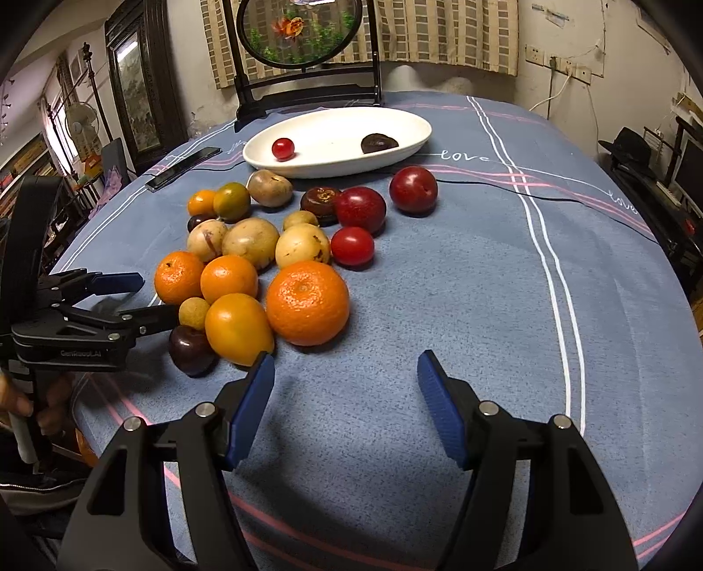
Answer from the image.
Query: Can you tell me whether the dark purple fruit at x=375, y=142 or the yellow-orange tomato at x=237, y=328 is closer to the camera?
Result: the yellow-orange tomato
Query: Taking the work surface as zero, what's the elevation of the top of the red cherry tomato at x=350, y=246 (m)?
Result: 0.020 metres
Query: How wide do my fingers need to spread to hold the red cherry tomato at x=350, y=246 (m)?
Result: 0.029 metres
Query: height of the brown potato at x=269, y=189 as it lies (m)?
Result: 0.032 metres
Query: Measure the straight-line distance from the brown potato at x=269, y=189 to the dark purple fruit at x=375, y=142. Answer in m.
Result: 0.137 metres
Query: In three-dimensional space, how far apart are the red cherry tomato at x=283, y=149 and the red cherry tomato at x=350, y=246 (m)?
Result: 0.219 metres
